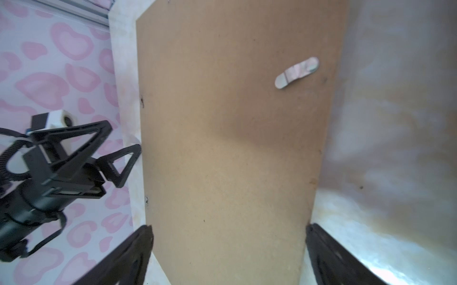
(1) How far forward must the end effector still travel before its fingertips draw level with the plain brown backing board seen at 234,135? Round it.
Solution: 0.08 m
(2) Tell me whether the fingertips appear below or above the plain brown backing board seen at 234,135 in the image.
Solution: Below
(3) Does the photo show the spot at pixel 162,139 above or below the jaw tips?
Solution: Above
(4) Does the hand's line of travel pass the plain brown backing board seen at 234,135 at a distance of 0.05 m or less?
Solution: Yep
